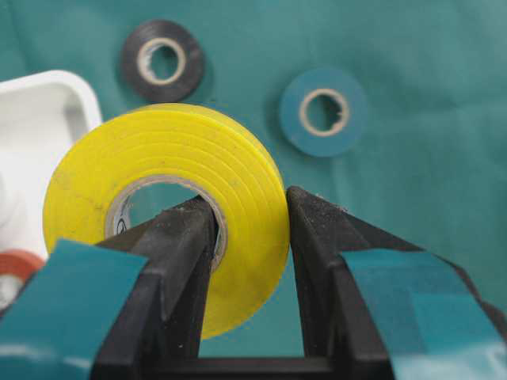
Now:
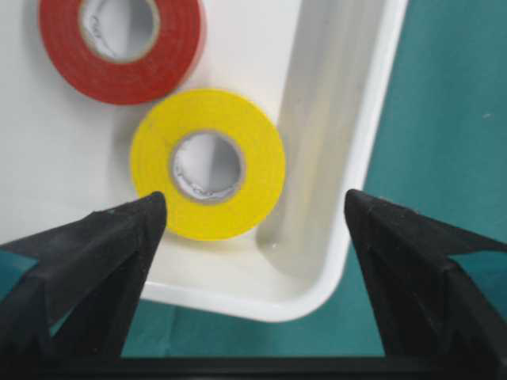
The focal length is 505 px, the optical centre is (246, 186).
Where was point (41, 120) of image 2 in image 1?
out of view
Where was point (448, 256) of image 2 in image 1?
on the gripper
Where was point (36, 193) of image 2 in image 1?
out of view
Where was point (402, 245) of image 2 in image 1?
on the gripper
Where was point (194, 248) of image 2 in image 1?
out of view
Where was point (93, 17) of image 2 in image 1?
out of view
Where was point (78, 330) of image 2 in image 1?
on the gripper
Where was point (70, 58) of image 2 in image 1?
out of view
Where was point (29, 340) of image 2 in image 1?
on the gripper
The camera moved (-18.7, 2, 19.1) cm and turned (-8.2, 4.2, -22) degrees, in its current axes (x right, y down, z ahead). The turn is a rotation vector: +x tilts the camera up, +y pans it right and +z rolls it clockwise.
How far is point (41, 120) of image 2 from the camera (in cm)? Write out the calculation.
In image 1: out of view, so can't triangulate
Depth by eye ≈ 25.9 cm
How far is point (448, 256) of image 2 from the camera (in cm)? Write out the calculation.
In image 1: it moves with the camera, so can't triangulate
Depth by eye ≈ 10.2 cm
